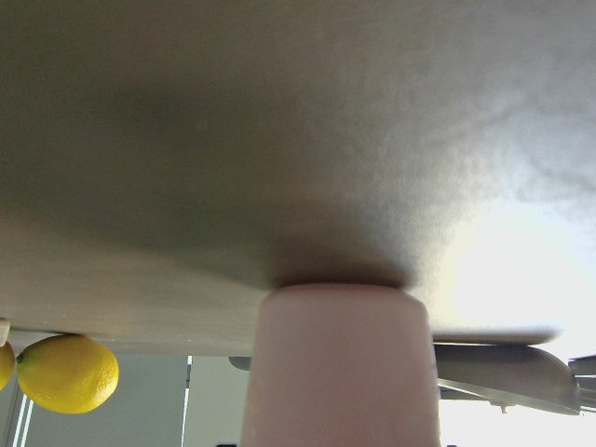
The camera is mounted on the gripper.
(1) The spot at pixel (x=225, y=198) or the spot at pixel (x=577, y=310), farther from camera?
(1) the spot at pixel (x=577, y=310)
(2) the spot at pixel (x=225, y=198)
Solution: (1) the spot at pixel (x=577, y=310)
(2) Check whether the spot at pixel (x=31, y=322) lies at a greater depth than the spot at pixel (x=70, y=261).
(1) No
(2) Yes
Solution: (2) Yes
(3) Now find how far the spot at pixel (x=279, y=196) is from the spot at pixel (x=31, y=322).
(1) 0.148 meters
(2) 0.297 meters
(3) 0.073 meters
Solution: (2) 0.297 meters
